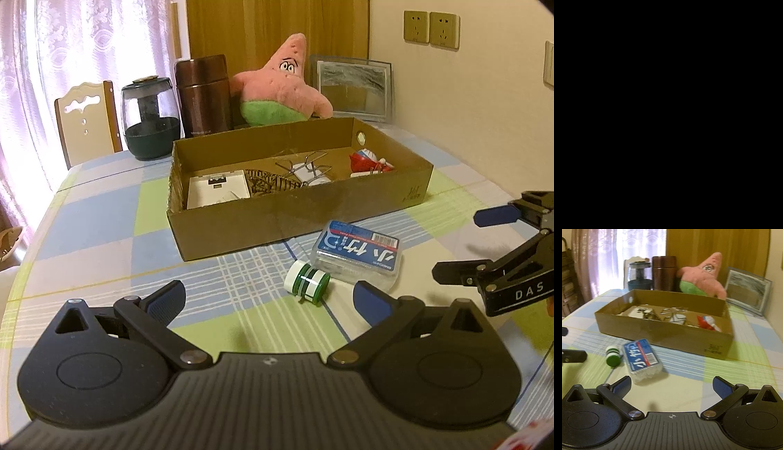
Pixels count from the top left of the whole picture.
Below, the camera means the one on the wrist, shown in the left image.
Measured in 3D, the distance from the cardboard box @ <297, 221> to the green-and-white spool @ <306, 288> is 0.085 m.
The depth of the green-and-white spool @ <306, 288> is 0.216 m.
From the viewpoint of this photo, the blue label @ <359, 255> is 0.227 m away.
